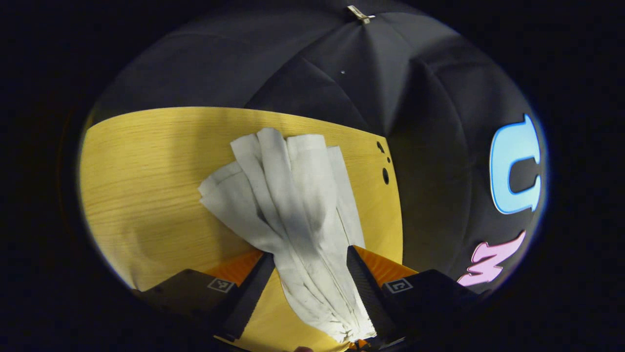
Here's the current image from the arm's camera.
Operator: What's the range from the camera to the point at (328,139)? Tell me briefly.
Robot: Around 24.7 centimeters.
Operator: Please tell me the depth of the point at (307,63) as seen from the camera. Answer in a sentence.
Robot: It's about 36.5 centimeters away.
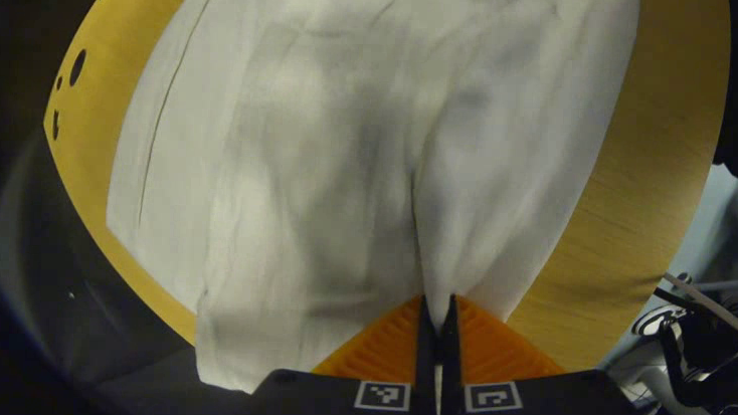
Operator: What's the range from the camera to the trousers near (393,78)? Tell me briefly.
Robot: Around 15.2 centimeters.
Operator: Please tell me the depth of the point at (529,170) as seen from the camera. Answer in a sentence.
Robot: It's about 14.3 centimeters away.
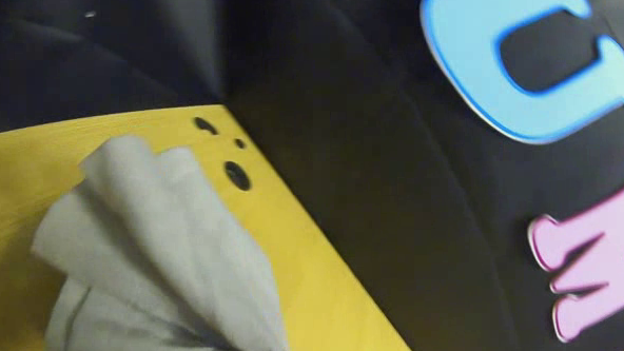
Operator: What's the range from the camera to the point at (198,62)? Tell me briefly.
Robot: Around 55.6 centimeters.
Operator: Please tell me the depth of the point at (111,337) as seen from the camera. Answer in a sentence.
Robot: It's about 10.0 centimeters away.
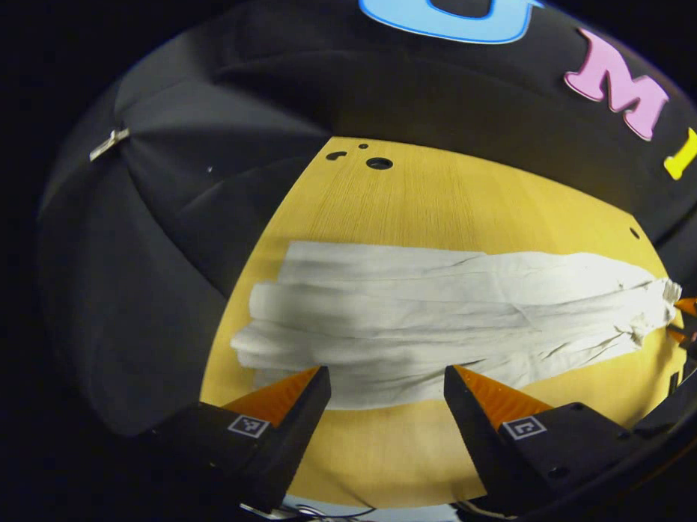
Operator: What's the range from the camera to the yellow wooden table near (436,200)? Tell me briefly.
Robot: Around 36.9 centimeters.
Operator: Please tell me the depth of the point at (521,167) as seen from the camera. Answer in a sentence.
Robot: It's about 42.2 centimeters away.
